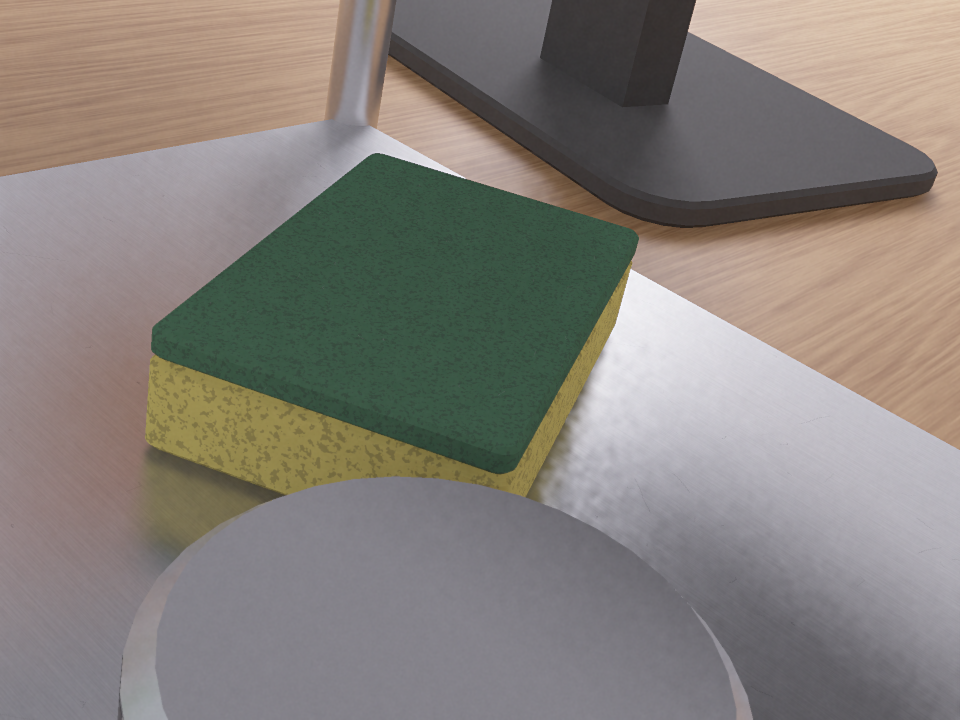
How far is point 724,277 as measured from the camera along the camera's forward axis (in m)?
0.409

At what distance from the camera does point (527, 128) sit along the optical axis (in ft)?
1.537

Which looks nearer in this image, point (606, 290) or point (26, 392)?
point (26, 392)

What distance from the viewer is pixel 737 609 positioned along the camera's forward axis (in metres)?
0.244

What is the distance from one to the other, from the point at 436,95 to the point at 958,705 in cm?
33.7

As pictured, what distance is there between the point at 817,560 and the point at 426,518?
0.105 meters

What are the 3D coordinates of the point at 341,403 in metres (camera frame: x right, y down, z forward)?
(-0.025, 0.008, 0.232)

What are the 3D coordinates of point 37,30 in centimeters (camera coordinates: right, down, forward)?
(-16.8, -12.5, 48.5)

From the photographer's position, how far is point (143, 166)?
1.198 ft

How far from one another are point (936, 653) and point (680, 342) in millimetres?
114

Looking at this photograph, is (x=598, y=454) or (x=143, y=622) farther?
(x=598, y=454)

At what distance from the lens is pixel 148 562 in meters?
0.225

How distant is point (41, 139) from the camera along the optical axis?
15.83 inches

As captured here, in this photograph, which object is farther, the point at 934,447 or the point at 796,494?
the point at 934,447

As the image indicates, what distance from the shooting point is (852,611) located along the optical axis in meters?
0.250

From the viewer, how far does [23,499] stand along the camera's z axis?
233 mm

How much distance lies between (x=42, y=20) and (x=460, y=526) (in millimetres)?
379
